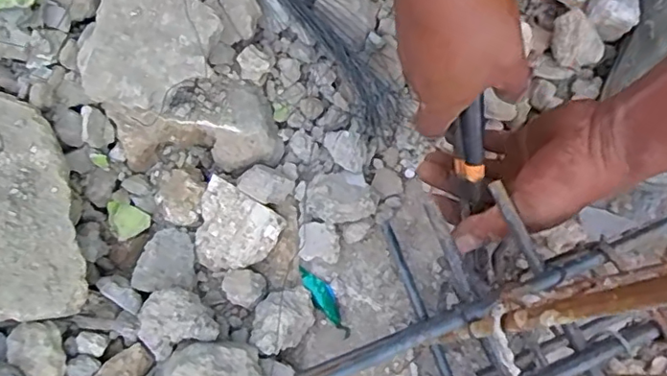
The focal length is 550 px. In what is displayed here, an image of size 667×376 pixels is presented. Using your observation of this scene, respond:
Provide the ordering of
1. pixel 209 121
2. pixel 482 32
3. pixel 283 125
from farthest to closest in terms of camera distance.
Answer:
pixel 283 125 > pixel 209 121 > pixel 482 32

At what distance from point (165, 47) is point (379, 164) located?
241mm

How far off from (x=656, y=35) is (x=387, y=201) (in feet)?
0.956

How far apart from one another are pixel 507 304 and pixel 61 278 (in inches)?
12.78

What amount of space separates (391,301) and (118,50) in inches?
12.93

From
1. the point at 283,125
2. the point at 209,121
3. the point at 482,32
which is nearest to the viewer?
the point at 482,32

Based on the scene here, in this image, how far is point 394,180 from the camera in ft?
1.837

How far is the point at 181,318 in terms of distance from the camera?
44.8cm

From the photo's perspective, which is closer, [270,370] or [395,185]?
[270,370]

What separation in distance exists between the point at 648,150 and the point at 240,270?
334 millimetres

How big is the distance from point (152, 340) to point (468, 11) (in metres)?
0.350

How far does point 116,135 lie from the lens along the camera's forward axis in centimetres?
49.1

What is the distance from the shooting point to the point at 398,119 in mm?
572

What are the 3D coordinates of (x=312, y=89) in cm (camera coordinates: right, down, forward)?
(-2.2, -10.1, 56.3)

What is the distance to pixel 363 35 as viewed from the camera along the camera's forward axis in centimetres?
57.6

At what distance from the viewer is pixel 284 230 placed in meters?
0.528

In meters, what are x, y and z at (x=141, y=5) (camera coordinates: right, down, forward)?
(-0.165, -0.158, 0.452)

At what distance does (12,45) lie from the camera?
452 millimetres

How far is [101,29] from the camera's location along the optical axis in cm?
44.2

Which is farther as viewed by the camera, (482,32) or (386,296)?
(386,296)

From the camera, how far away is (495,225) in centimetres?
40.8

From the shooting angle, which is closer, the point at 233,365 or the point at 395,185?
the point at 233,365

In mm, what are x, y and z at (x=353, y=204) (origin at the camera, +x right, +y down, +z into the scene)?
(17, 15, 510)
